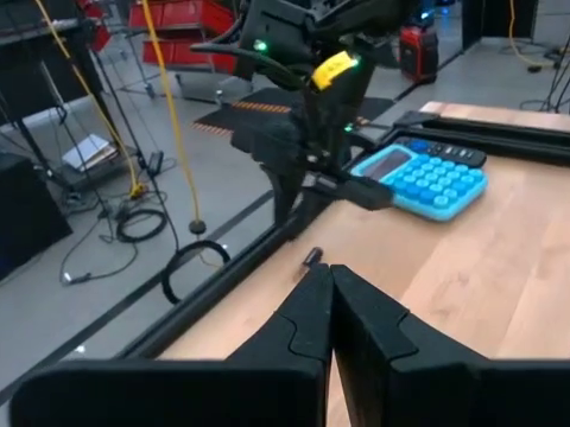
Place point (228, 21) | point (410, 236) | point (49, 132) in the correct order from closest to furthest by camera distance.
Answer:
point (410, 236), point (49, 132), point (228, 21)

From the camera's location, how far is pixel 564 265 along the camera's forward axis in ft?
1.207

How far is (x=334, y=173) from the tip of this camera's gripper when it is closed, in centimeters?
27.7

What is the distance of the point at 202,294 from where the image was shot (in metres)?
0.402

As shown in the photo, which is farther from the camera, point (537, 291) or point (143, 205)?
point (143, 205)

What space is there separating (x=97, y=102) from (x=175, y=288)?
161.7 cm

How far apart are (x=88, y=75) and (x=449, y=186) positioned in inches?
103.69

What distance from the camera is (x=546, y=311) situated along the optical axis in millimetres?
329

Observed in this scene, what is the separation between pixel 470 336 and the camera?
0.324m

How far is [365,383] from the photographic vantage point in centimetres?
7.3

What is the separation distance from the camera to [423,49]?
3.208m

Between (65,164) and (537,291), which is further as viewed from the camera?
(65,164)

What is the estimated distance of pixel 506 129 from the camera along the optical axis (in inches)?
22.78

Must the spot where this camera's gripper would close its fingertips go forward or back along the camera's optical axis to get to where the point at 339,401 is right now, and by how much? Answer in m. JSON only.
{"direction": "forward", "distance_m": 0.189}

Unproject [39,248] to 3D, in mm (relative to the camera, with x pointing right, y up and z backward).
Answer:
(-1351, -195, -2159)

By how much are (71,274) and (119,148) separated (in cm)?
111.7

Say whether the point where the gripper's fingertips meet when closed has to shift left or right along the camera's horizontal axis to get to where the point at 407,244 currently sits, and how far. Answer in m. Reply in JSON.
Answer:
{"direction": "right", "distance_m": 0.126}

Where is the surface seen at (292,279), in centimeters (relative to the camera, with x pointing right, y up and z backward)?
(0.9, -7.2, -42.1)

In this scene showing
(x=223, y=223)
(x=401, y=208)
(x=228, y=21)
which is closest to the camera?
(x=401, y=208)

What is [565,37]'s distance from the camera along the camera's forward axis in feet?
11.726

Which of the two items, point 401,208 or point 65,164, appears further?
point 65,164

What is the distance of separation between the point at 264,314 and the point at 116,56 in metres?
5.326

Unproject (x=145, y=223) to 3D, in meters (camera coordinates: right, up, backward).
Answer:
(-0.793, -0.059, -2.223)

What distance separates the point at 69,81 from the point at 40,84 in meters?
0.271

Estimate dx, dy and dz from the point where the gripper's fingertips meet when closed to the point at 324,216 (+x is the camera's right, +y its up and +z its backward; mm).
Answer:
(38, 16, -397)

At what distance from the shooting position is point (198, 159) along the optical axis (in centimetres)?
281.9

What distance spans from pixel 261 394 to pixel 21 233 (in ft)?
8.079
